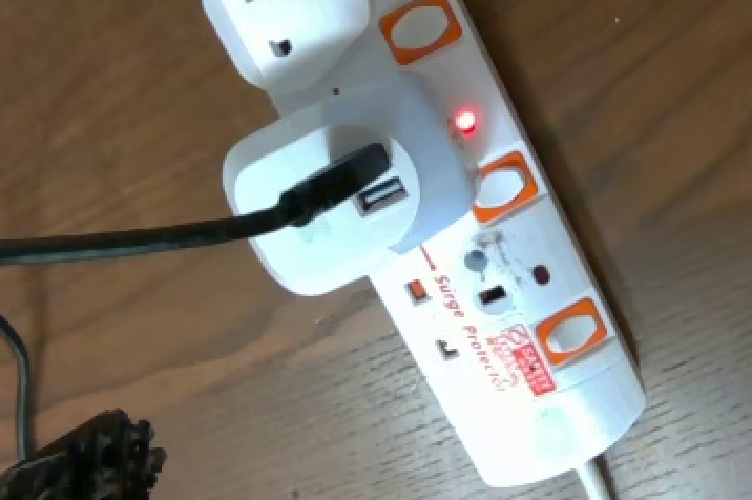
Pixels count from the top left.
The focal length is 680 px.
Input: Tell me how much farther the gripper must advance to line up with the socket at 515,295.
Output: 11.6 centimetres
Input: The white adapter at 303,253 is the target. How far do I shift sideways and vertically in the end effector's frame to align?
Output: left 4.4 centimetres; down 2.3 centimetres
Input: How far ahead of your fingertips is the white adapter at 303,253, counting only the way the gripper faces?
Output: 9.6 centimetres
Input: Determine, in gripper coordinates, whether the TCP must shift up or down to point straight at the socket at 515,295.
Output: down
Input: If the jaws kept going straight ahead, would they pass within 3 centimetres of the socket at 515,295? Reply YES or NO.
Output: NO
